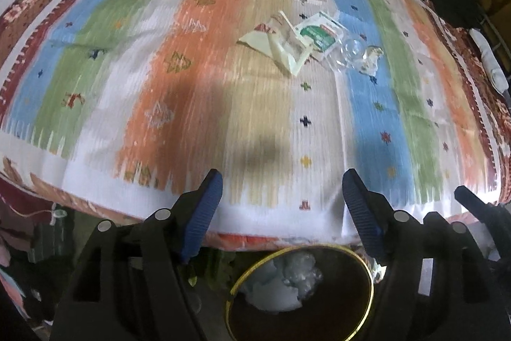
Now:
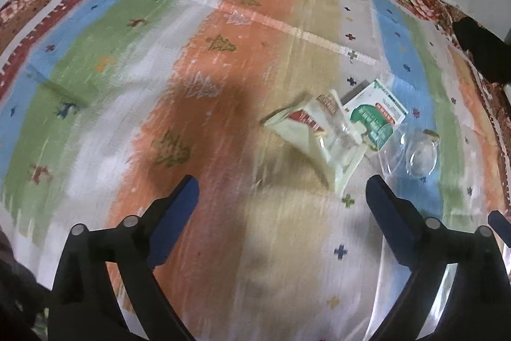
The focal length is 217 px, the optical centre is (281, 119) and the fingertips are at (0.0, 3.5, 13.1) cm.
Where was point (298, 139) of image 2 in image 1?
[262, 46]
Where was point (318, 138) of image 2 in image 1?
[274, 38]
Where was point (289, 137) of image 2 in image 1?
[256, 45]
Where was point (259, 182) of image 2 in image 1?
[238, 75]
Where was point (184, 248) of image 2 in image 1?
[188, 120]
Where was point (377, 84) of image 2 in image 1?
[322, 14]
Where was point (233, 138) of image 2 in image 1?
[218, 51]
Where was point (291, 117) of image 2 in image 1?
[255, 29]
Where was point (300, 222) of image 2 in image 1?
[270, 98]
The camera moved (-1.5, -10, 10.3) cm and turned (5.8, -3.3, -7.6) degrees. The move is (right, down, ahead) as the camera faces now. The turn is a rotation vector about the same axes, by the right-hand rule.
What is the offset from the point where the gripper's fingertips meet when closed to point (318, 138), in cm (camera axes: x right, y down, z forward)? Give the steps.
Match in image 1: (274, 38)
Lens distortion: too large to triangulate
Depth: about 19.5 cm
Right of the camera = (x - centre x) * depth / focal length = (318 - 281) * 19.5 / 217 = 3.3 cm
Down from the camera = (y - centre y) * depth / focal length = (138 - 119) * 19.5 / 217 = 1.7 cm
Offset = (right, down, depth) - fingertips = (3.3, 1.7, 19.5) - (0.0, 3.5, 13.1) = (3.3, -1.8, 6.4) cm
Would the fingertips close on that exact spot? no
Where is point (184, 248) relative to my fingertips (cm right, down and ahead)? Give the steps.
Match in image 1: (188, 120)
Lens distortion: too large to triangulate
Depth: about 15.1 cm
Right of the camera: about -8.6 cm
Down from the camera: about 11.3 cm
Offset = (right, down, depth) - fingertips = (-8.6, 11.3, 15.1) - (0.0, 3.5, 13.1) = (-8.6, 7.8, 2.0) cm
Would the fingertips close on that exact spot? no
